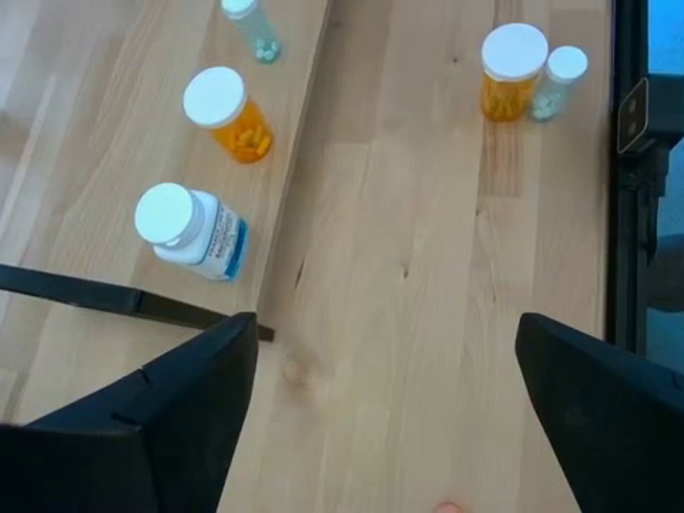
Tell me how far the end effector's fingertips are from the white bottle cap at pixel (515, 47). [inches]
=> 11.9 inches
Relative to the hand, does the small white-capped bottle at pixel (569, 63) fall on the left or right?
=> Right
how far away is the small white-capped bottle at pixel (569, 63) from the camera in this shot
[inches]
=> 12.7 inches
